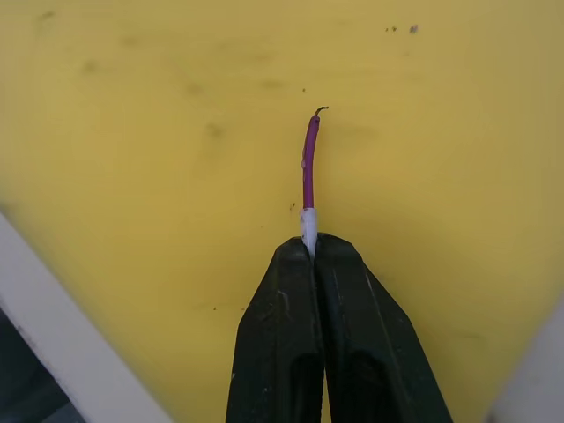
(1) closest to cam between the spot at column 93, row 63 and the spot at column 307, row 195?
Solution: The spot at column 307, row 195.
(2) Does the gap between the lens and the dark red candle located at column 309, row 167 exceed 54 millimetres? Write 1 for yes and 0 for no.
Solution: 1
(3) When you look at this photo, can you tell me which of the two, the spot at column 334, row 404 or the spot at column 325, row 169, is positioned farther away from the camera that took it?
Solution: The spot at column 325, row 169.
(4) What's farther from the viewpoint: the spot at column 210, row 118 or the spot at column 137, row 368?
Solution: The spot at column 210, row 118.
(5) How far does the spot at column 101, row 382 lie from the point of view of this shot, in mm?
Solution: 105 millimetres.
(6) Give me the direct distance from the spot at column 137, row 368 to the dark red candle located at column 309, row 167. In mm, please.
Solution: 82 millimetres.
